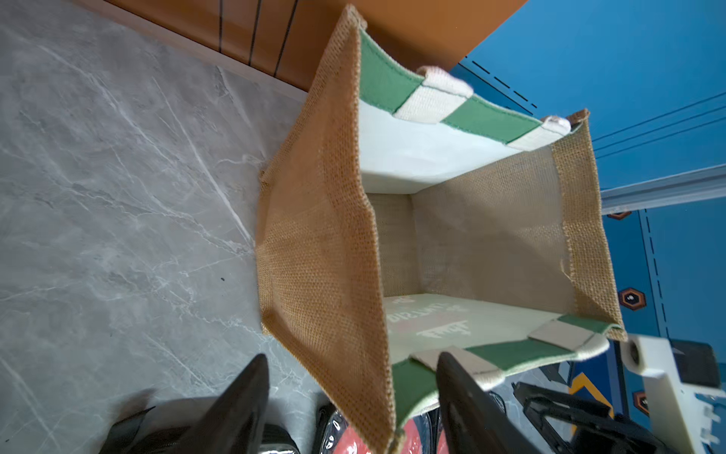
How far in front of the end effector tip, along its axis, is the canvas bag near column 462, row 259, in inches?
8.5 in.

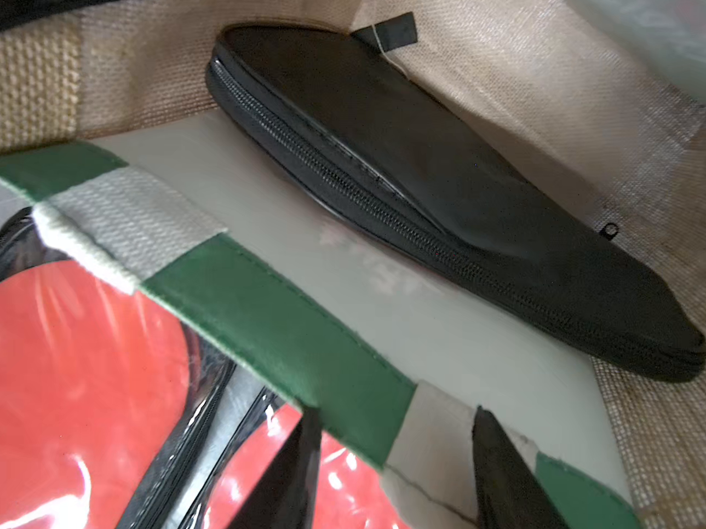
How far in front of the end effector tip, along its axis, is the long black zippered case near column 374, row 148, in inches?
3.5 in.

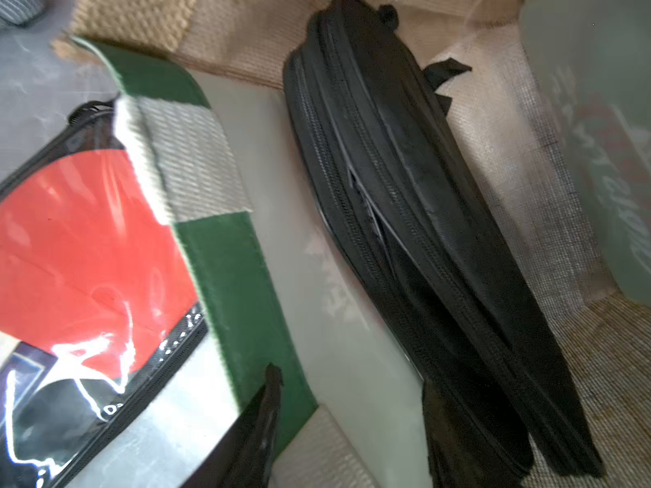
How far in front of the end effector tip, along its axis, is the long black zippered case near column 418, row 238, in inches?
2.1 in.

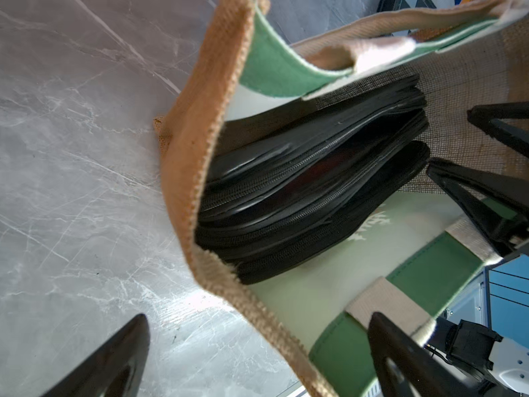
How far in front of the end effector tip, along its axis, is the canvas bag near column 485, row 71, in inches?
6.7 in.

